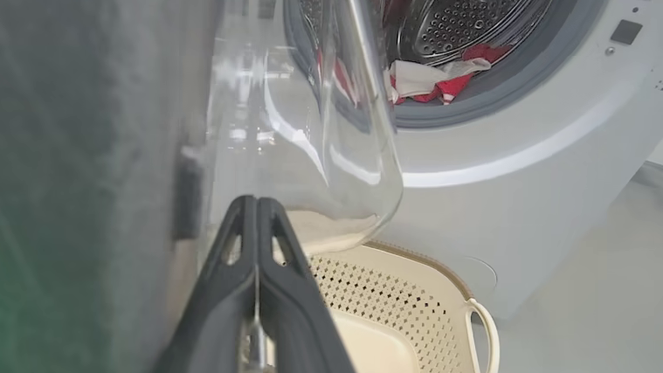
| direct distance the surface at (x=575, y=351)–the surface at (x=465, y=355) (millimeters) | 324 |
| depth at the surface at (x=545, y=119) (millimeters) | 520 |
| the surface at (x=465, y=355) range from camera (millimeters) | 550 |
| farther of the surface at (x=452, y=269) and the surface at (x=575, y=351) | surface at (x=575, y=351) |
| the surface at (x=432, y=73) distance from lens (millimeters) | 555 |
